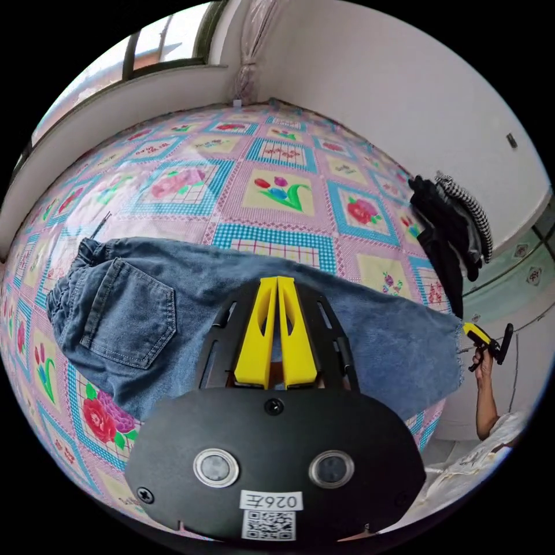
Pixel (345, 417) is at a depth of 1.6 in.
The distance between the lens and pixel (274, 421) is 1.7 in.
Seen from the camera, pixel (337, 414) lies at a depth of 1.7 in.
